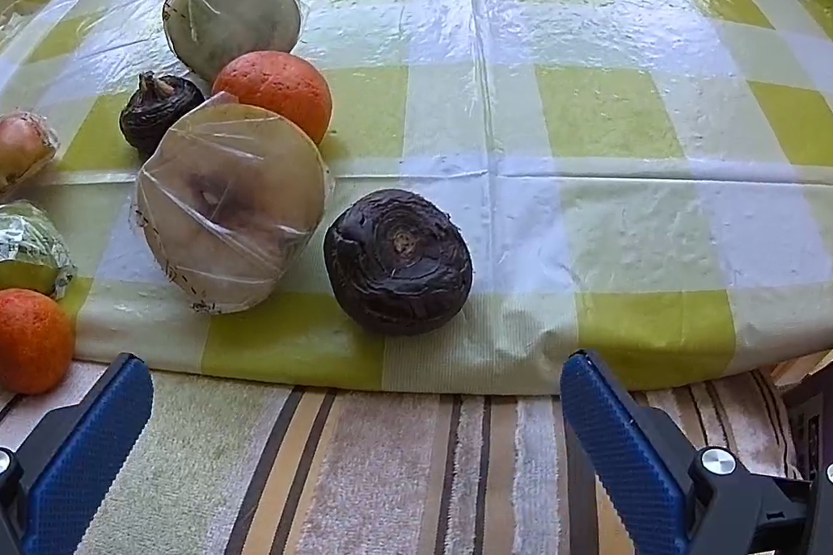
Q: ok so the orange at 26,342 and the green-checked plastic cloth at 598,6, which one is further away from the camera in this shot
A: I think the green-checked plastic cloth.
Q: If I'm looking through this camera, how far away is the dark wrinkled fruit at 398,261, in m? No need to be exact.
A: Depth: 0.13 metres.
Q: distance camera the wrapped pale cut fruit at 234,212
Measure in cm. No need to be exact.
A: Roughly 14 centimetres.
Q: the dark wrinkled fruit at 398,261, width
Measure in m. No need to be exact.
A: It measures about 0.04 metres.
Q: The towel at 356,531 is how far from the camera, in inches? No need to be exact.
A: It's roughly 4 inches from the lens.
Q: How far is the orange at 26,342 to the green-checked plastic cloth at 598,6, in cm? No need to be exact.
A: Estimated: 30 centimetres.
